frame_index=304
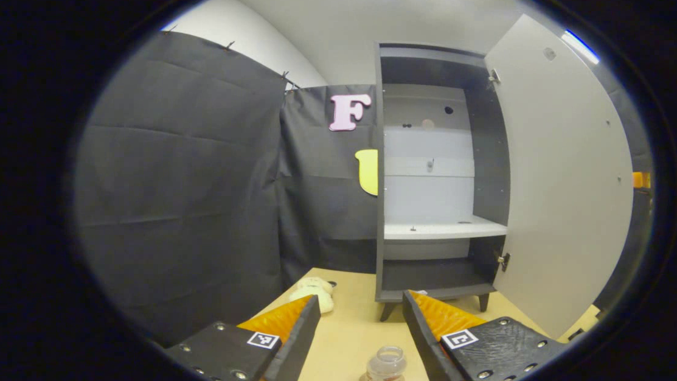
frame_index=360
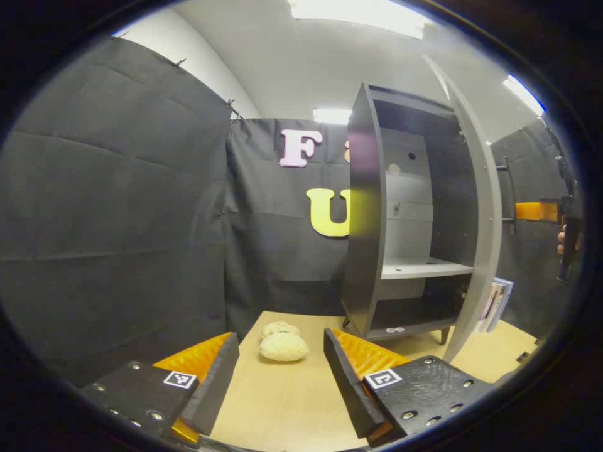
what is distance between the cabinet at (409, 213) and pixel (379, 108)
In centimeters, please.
Around 14.1 cm.
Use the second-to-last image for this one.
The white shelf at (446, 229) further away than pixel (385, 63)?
Nope
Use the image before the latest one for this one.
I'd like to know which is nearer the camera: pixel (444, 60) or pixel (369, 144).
The nearer one is pixel (444, 60).
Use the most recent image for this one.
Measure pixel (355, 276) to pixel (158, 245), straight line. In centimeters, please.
Around 22.1 cm, point to point.
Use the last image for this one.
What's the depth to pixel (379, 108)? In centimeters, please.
The camera is 17.5 cm from pixel (379, 108).
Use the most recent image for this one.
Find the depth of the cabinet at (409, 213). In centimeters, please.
I'd say 21.6 cm.
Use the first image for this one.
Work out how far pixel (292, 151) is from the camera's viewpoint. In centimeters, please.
Approximately 34.8 cm.
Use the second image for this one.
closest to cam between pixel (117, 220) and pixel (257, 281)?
I'd say pixel (117, 220).
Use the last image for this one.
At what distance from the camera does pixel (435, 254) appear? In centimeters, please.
That's 20.3 cm.
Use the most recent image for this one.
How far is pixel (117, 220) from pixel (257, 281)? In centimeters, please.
21.7 cm
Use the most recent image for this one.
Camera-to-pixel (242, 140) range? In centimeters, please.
Its depth is about 35.6 cm.
